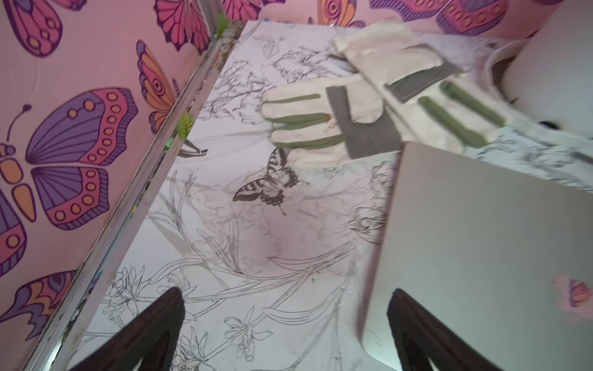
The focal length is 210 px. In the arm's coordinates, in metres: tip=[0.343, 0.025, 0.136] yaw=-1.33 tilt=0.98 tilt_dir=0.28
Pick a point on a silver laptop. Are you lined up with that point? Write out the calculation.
Silver laptop: pixel (486, 250)
Where the gripper would land if lowered straight down: (294, 303)
Offset right in the picture: about 0.190 m
Offset up in the picture: about 0.041 m
Picture right, in the arm's axes = (cos(yaw), sin(yaw)) = (cos(-1.33), sin(-1.33)) = (0.238, -0.971)
Picture up, in the arm's axes = (-sin(yaw), cos(yaw)) = (0.971, 0.238)
Move = offset right * picture right + offset up * picture up = 0.190 * (0.238, -0.971) + 0.041 * (0.971, 0.238) = (0.085, -0.175) m
New position = tip + move = (0.343, 0.025) + (0.085, -0.175) = (0.428, -0.150) m
Distance to move = sqrt(0.085^2 + (-0.175)^2) = 0.195 m
Lined up (within 0.02 m)? 0.195 >= 0.02, so no
